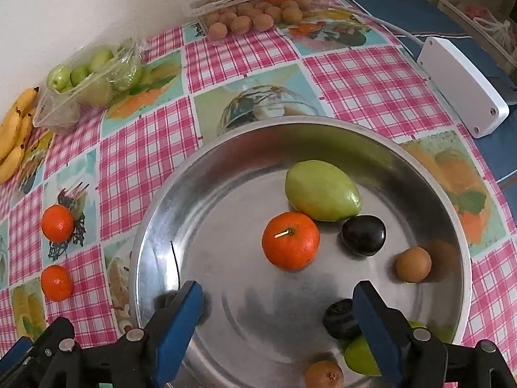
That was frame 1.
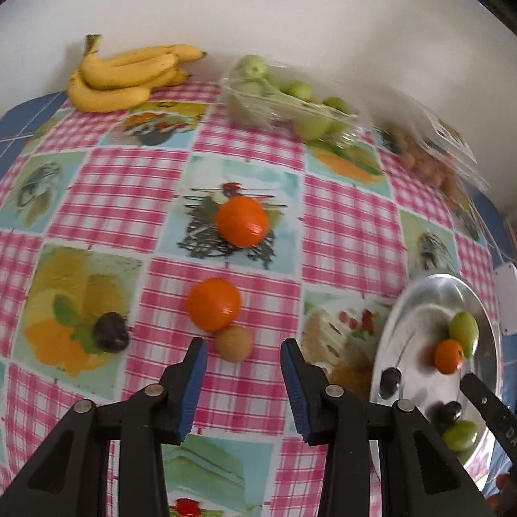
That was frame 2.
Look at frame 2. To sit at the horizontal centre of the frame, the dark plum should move right.
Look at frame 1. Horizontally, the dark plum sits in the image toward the right.
